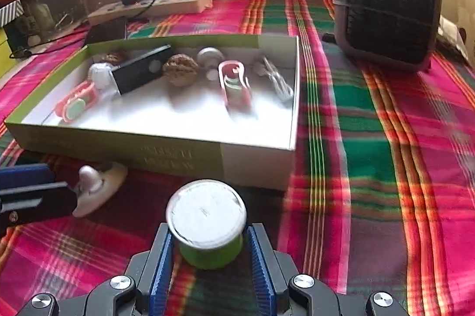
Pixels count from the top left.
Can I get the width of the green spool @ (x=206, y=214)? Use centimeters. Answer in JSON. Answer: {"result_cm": 3.3}
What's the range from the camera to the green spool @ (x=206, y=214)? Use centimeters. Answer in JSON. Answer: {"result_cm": 11.6}
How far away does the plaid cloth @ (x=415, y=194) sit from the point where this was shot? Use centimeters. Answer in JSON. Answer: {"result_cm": 13.4}
